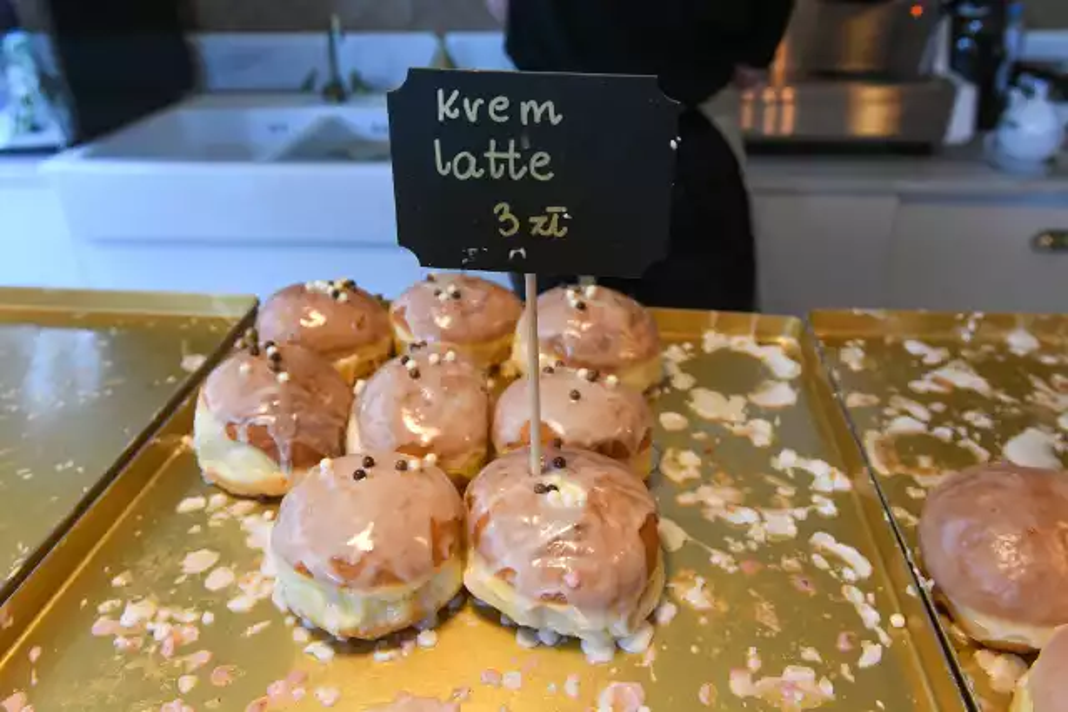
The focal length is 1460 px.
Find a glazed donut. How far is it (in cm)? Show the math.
Position in the image: (564, 544)
Edges: (469, 486), (658, 601)
Size in pixels = sqrt((658 - 469)^2 + (601 - 486)^2) = 221 px
Physical size ≈ 8.7 cm
Distance = focal length * physical size / size in pixels = 1460 * 8.7 / 221 = 57.5 cm
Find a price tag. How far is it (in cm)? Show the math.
Position in the image: (533, 172)
Edges: (392, 159), (670, 182)
Size in pixels = sqrt((670 - 392)^2 + (182 - 159)^2) = 279 px
Physical size ≈ 10.2 cm
Distance = focal length * physical size / size in pixels = 1460 * 10.2 / 279 = 53.4 cm
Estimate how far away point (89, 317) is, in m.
0.794
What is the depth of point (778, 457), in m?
0.677
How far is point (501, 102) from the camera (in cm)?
52.7
